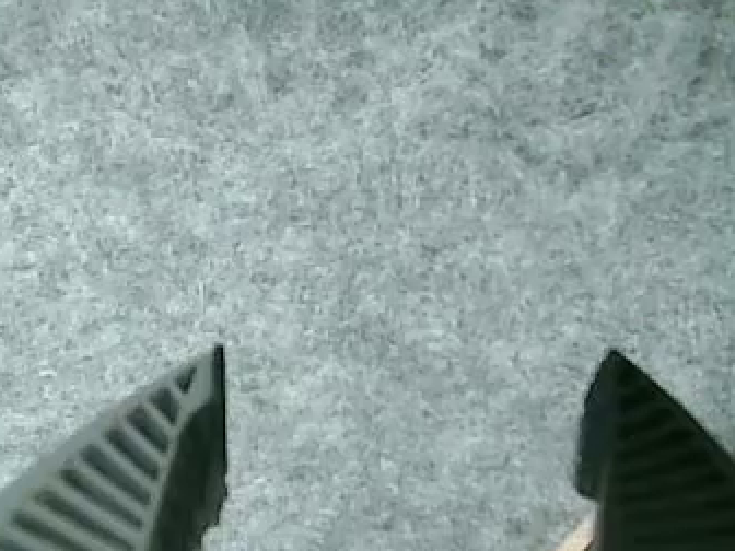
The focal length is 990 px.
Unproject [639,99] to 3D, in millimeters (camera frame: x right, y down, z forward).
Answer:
(53, -34, 196)

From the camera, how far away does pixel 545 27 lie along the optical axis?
184 mm

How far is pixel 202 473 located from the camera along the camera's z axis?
112 mm

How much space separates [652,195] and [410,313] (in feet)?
0.183

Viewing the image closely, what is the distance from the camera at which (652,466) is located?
11.3 centimetres

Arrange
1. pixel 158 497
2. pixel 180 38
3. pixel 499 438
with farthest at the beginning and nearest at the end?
pixel 499 438 > pixel 180 38 > pixel 158 497

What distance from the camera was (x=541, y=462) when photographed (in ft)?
0.810

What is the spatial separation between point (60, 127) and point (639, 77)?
11.0cm

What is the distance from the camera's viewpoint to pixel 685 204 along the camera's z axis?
213 millimetres

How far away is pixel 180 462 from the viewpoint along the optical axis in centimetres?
10.5

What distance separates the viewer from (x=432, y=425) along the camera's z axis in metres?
0.235

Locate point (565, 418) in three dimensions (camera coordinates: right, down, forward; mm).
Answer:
(46, 33, 239)

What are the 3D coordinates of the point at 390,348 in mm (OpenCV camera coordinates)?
(5, 16, 220)

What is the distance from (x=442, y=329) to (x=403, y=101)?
0.181 ft

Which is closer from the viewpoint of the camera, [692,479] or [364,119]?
[692,479]

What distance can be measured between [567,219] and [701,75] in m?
0.038

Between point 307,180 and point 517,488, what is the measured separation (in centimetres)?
10.3

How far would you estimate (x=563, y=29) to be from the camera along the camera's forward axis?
18.5 cm

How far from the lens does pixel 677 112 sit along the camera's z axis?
0.653 feet

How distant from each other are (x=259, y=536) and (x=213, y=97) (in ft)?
0.387

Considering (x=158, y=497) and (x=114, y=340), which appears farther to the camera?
(x=114, y=340)

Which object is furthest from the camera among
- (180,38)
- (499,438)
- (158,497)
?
(499,438)

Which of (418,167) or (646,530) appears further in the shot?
(418,167)
